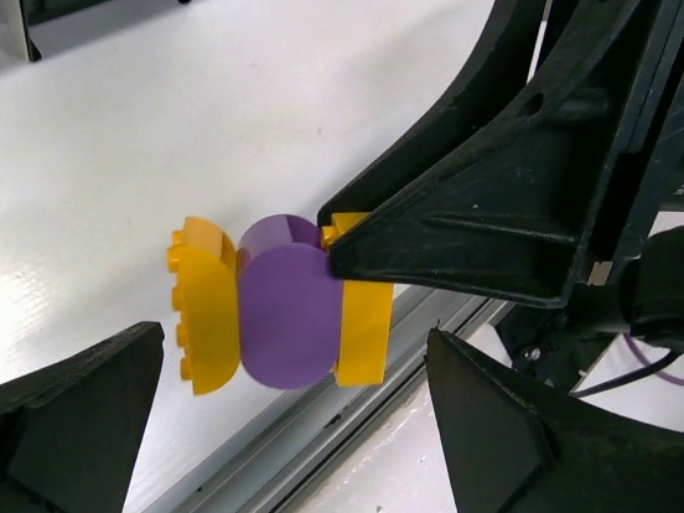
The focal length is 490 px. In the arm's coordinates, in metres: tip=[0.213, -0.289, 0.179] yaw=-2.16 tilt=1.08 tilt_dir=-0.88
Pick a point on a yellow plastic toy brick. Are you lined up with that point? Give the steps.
Yellow plastic toy brick: pixel (202, 254)
Spot straight below the gripper: (252, 337)
Offset right in the picture ≈ -0.022 m
Offset up in the picture ≈ 0.027 m
Picture right, in the arm's axes = (cos(yaw), sin(yaw)) = (cos(-2.16), sin(-2.16)) = (-0.556, -0.831)
Picture up, in the arm's axes = (-sin(yaw), cos(yaw)) = (0.831, -0.556)
Move = offset right × picture right + offset up × picture up = -0.022 × (-0.556, -0.831) + 0.027 × (0.831, -0.556) = (0.035, 0.003) m
New position = tip + move = (0.213, -0.289) + (0.035, 0.003) = (0.248, -0.286) m
Distance to move = √(0.035² + 0.003²) = 0.035 m
Lined up (within 0.02 m)? 0.035 ≥ 0.02, so no
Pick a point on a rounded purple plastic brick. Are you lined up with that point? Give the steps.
Rounded purple plastic brick: pixel (290, 296)
Spot straight below the gripper: (252, 337)
Offset right in the picture ≈ 0.010 m
Offset up in the picture ≈ 0.015 m
Picture right, in the arm's axes = (cos(yaw), sin(yaw)) = (cos(-2.16), sin(-2.16)) = (-0.556, -0.831)
Picture up, in the arm's axes = (-sin(yaw), cos(yaw)) = (0.831, -0.556)
Move = offset right × picture right + offset up × picture up = 0.010 × (-0.556, -0.831) + 0.015 × (0.831, -0.556) = (0.007, -0.017) m
New position = tip + move = (0.213, -0.289) + (0.007, -0.017) = (0.220, -0.306) m
Distance to move = √(0.007² + (-0.017)²) = 0.018 m
Lined up (within 0.02 m)? 0.018 < 0.02, so yes
